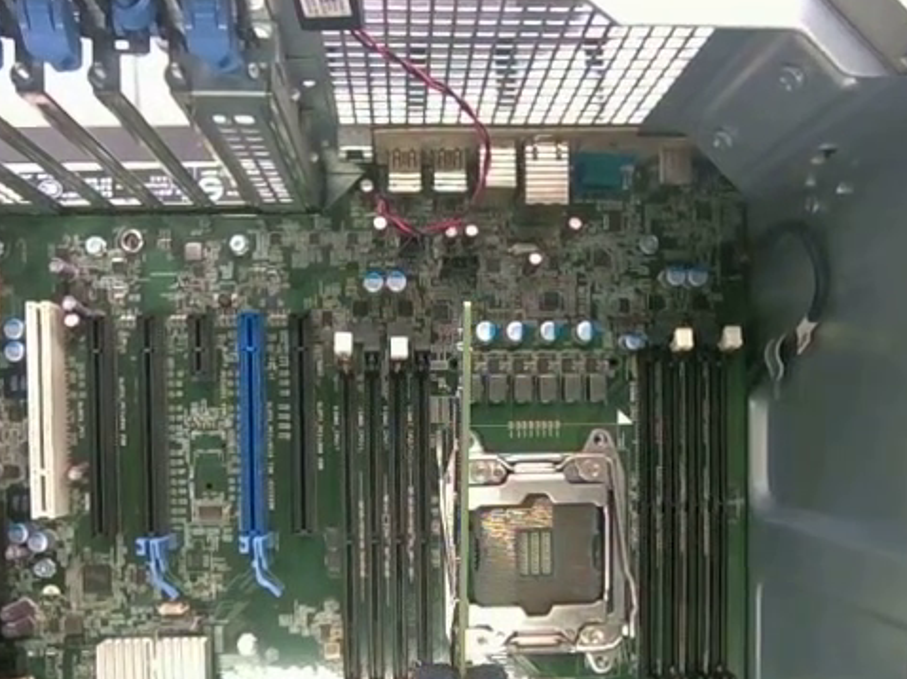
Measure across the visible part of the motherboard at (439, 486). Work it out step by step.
True size ≈ 30.5 cm
Edges: (10, 530), (744, 456)
Size in pixels = √((744 - 10)² + (530 - 456)²) = 738 px
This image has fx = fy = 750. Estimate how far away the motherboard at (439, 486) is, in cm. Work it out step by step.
Distance from the camera = focal length × true size / size in pixels = 750 × 30.5 / 738 = 31.0 cm
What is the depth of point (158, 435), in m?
0.302
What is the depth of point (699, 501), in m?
0.313
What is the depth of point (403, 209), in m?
0.308
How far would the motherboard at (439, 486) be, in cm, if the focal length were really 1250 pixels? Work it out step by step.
Distance from the camera = focal length × true size / size in pixels = 1250 × 30.5 / 738 = 51.7 cm
